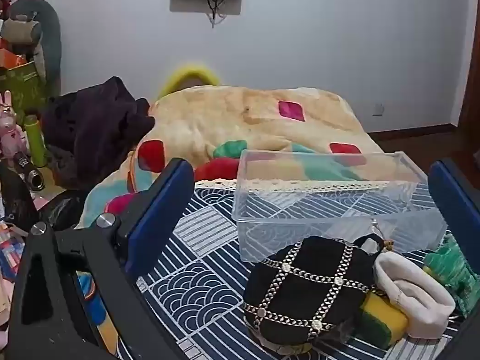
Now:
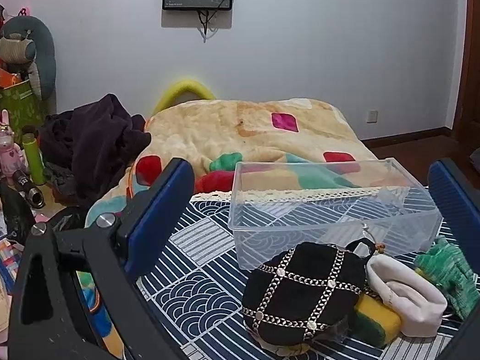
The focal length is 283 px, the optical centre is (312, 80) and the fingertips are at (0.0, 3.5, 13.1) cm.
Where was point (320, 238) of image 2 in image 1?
[327, 232]
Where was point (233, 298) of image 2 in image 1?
[234, 291]
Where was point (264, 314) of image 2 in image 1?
[267, 311]
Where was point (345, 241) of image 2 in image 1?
[352, 236]
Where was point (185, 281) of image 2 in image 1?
[184, 272]
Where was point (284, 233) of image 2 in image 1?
[289, 226]
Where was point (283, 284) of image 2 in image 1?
[288, 280]
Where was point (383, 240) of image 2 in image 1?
[390, 237]
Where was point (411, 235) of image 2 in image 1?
[419, 233]
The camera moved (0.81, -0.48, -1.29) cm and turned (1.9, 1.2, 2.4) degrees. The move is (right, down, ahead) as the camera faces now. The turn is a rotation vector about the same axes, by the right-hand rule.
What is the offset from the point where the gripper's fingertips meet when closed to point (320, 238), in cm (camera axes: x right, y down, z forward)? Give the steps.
In image 1: (327, 232)
Lens distortion: too large to triangulate
Depth by eye: about 27.3 cm
Right of the camera: about 0.9 cm
Down from the camera: about 17.2 cm
From the fingertips = (right, down, depth) - fingertips = (0.9, 17.2, 27.3) - (0.0, 3.5, 13.1) = (0.9, 13.7, 14.2) cm
Between the fingers? no
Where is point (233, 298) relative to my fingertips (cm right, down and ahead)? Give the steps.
In image 1: (234, 291)
Lens distortion: too large to triangulate
Depth by eye: about 22.5 cm
Right of the camera: about -8.4 cm
Down from the camera: about 23.1 cm
From the fingertips = (right, down, depth) - fingertips = (-8.4, 23.1, 22.5) - (0.0, 3.5, 13.1) = (-8.4, 19.6, 9.4) cm
Between the fingers? no
